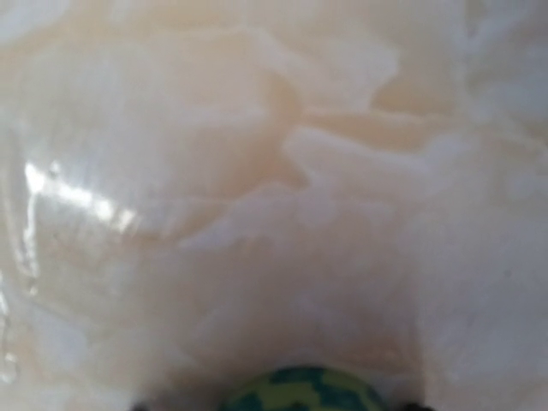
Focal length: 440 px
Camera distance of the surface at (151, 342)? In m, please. 0.084m from the camera.
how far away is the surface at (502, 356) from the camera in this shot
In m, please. I'd estimate 0.086m.
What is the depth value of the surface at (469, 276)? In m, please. About 0.080m.
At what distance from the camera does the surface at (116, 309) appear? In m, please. Maybe 0.082m.
